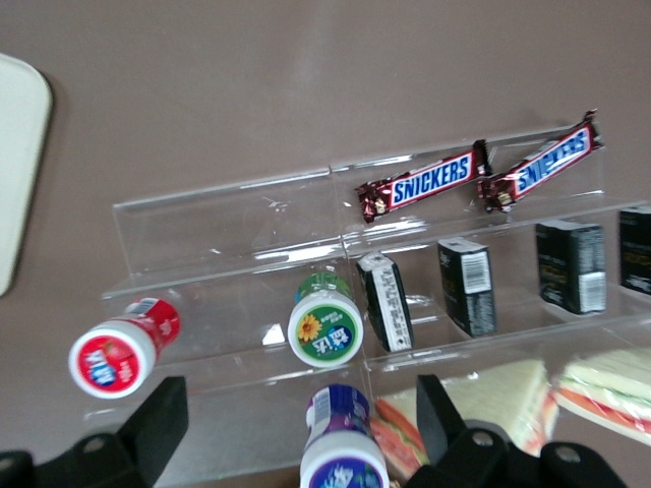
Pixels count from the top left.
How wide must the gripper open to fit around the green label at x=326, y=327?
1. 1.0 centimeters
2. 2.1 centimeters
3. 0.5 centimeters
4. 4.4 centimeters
4
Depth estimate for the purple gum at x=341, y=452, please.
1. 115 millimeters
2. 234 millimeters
2
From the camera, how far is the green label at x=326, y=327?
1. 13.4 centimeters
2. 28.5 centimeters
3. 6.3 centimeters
2
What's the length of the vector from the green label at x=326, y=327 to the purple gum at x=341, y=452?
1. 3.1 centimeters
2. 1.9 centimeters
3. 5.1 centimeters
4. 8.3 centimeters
4
